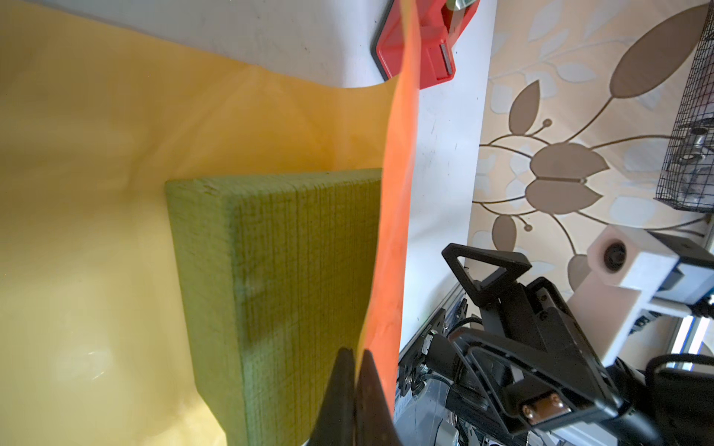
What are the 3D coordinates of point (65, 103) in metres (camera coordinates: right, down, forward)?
(-0.116, -0.044, 0.099)

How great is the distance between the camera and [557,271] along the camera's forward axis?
0.60 m

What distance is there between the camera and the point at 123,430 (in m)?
0.13

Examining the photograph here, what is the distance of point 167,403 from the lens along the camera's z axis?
5.73 inches

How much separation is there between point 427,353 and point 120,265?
0.48m

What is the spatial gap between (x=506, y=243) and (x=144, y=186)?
0.74 meters

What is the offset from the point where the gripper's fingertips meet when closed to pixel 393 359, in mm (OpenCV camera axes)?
(20, 17, 36)

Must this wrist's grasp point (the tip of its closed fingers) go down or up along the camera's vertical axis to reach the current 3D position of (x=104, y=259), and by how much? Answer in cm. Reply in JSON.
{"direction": "up", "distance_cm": 3.5}

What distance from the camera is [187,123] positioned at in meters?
0.13

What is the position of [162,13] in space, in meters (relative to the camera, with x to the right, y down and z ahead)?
(-0.092, -0.092, 0.117)

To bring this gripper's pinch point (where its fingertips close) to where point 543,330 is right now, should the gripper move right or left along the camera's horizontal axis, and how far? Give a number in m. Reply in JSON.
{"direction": "right", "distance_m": 0.152}

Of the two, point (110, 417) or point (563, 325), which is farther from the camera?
point (563, 325)

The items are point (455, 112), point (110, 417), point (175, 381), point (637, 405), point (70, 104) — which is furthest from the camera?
point (455, 112)

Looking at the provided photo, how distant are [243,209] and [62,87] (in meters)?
0.09

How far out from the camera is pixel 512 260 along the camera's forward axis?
24.0 cm

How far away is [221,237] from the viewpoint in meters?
0.09

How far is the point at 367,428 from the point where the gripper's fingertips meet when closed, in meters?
0.04

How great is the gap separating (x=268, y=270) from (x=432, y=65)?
0.735 ft

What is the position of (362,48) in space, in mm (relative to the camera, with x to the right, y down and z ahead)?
(6, -150, 228)

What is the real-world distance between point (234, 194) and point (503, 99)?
711mm

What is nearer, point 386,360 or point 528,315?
point 386,360

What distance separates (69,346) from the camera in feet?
0.36

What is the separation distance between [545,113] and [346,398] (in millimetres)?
714

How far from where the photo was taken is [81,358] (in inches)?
4.48

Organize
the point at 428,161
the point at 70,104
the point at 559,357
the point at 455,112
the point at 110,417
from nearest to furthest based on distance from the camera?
the point at 70,104 < the point at 110,417 < the point at 559,357 < the point at 428,161 < the point at 455,112

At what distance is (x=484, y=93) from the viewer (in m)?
0.56
